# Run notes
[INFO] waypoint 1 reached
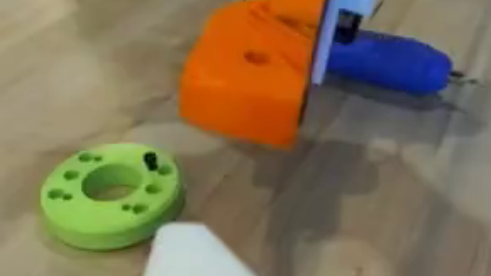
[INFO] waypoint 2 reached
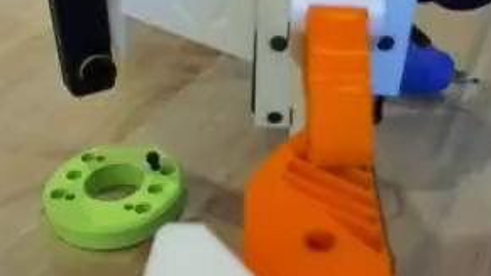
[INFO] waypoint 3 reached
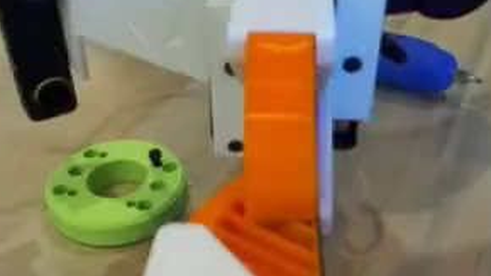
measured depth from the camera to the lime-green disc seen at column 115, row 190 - 17.1 in
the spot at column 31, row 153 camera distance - 18.7 in
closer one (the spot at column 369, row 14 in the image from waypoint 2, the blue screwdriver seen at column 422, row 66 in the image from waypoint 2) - the spot at column 369, row 14 in the image from waypoint 2
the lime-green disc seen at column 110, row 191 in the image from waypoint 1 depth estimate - 17.1 in
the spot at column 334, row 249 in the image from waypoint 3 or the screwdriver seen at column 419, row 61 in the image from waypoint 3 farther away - the screwdriver seen at column 419, row 61 in the image from waypoint 3
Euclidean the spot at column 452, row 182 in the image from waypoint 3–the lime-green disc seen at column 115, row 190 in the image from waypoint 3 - 9.4 in
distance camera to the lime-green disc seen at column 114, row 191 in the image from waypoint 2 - 17.1 in
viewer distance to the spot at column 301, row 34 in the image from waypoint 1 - 8.8 in
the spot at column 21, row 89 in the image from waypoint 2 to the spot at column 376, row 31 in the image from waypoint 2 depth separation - 13.7 in
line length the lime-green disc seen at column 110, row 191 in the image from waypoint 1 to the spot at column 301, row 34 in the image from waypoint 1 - 9.8 in
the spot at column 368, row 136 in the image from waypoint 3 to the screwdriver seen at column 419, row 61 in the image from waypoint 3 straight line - 3.2 in
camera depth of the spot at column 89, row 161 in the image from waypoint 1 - 17.2 in
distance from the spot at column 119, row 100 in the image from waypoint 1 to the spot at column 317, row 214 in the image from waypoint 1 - 8.3 in
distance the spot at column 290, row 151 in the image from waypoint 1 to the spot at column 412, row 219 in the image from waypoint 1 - 4.4 in
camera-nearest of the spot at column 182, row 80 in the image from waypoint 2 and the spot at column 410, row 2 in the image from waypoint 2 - the spot at column 410, row 2 in the image from waypoint 2
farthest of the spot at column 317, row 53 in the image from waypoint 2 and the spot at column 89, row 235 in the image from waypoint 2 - the spot at column 89, row 235 in the image from waypoint 2
